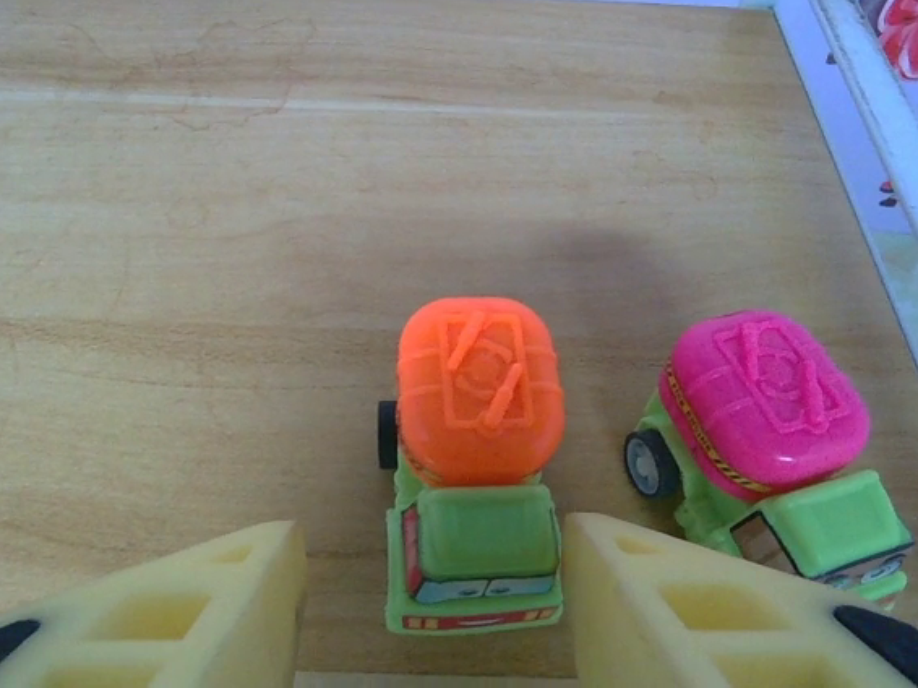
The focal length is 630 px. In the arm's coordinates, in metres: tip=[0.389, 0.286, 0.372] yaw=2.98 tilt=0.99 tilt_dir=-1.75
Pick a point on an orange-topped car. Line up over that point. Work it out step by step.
Orange-topped car: at (476, 445)
Spot straight below the gripper: (434, 547)
Offset right in the image ≈ 0.006 m
Offset up in the image ≈ 0.012 m
Image right, in the arm's axes = (cos(yaw), sin(yaw)) = (cos(2.98), sin(2.98)) = (-0.987, 0.161)
Image up, in the arm's axes = (-sin(yaw), cos(yaw)) = (-0.161, -0.987)
Move = offset right × image right + offset up × image up = 0.006 × (-0.987, 0.161) + 0.012 × (-0.161, -0.987) = (-0.008, -0.011) m
Goal = tip + move = (0.389, 0.286) + (-0.008, -0.011) = (0.381, 0.275) m
Distance to move = √((-0.008)² + (-0.011)²) = 0.014 m
Lined up before moving (within 0.02 m)? 0.014 < 0.02, so yes
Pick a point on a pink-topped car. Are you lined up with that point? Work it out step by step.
Pink-topped car: at (767, 437)
Spot straight below the gripper: (434, 547)
Offset right in the image ≈ 0.051 m
Offset up in the image ≈ 0.013 m
Image right, in the arm's axes = (cos(yaw), sin(yaw)) = (cos(2.98), sin(2.98)) = (-0.987, 0.161)
Image up, in the arm's axes = (-sin(yaw), cos(yaw)) = (-0.161, -0.987)
Move = offset right × image right + offset up × image up = 0.051 × (-0.987, 0.161) + 0.013 × (-0.161, -0.987) = (-0.052, -0.005) m
Goal = tip + move = (0.389, 0.286) + (-0.052, -0.005) = (0.337, 0.281) m
Distance to move = √((-0.052)² + (-0.005)²) = 0.052 m
Lined up (within 0.02 m)? 0.052 ≥ 0.02, so no
